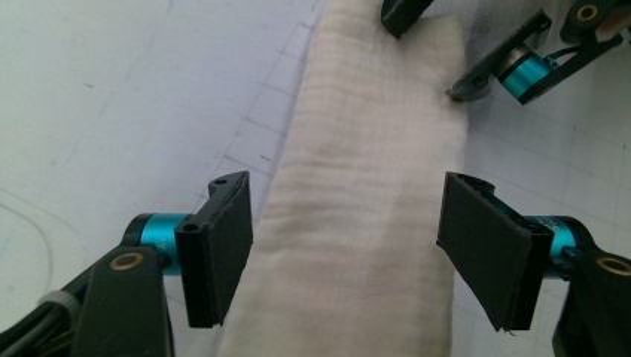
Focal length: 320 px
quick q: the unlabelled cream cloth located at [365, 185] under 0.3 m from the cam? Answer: Yes.
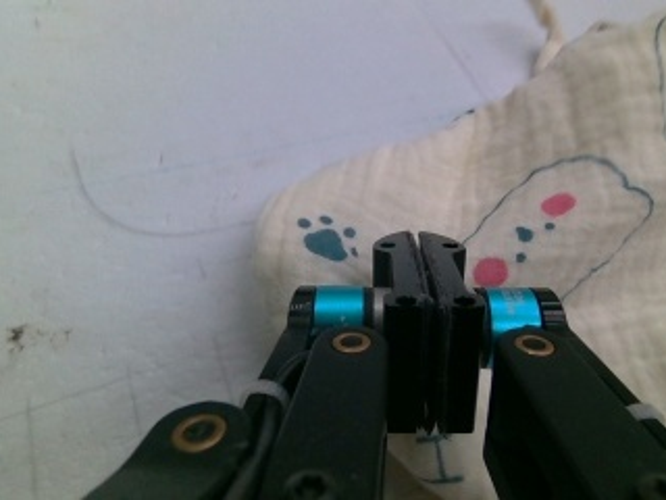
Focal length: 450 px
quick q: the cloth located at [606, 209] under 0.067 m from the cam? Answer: No.
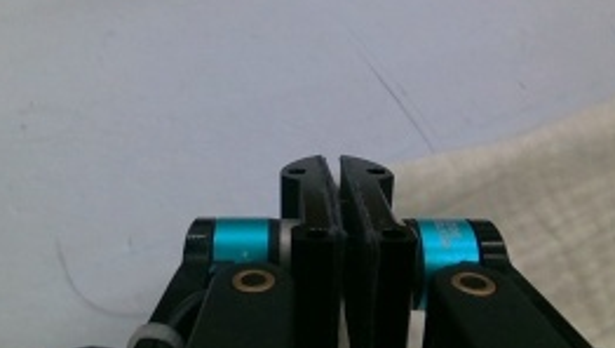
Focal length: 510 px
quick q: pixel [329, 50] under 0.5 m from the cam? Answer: Yes.
